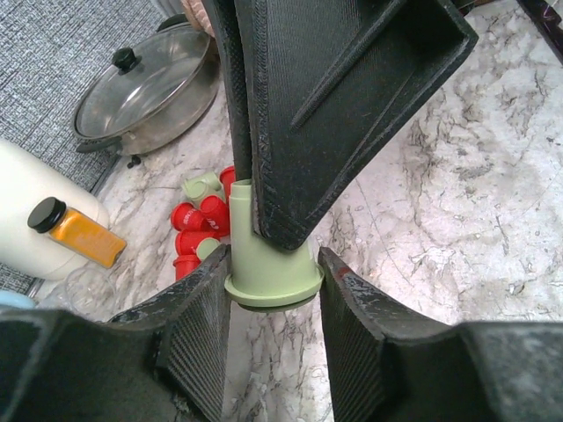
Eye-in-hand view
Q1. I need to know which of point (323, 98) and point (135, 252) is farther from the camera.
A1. point (135, 252)

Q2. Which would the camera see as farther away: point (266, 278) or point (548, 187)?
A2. point (548, 187)

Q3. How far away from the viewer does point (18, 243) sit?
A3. approx. 408mm

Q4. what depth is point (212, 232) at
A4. approx. 384mm

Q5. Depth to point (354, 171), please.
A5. approx. 104mm

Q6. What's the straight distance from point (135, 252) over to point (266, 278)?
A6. approx. 385mm

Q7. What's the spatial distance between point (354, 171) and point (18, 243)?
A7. approx. 457mm

